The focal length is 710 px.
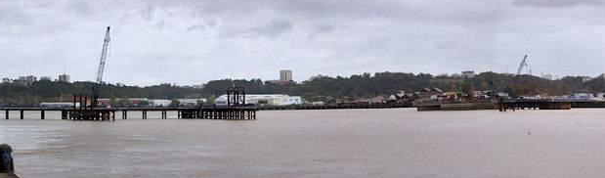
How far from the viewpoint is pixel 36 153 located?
40.0m

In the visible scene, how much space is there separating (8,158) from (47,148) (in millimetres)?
23164

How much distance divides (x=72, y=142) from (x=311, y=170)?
2746 cm

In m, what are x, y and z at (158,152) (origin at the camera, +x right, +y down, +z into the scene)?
(-8.40, 3.69, 41.90)

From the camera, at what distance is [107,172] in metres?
30.1

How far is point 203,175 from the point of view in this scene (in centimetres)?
2897

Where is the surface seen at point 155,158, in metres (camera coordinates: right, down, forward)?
(-7.53, 3.59, 36.80)

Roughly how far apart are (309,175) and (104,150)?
19.6 m

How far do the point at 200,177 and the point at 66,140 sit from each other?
1171 inches

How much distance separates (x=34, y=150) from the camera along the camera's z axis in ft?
139

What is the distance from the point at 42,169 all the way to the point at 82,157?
22.9ft

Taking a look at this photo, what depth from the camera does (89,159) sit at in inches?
1426

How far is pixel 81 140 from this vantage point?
55.0m

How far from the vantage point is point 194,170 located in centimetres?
3095

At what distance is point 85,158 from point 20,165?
5047 millimetres

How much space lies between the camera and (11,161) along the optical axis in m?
22.5

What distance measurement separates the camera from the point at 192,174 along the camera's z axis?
2931cm

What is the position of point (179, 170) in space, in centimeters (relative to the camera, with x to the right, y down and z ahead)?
(-528, 350, 3072)
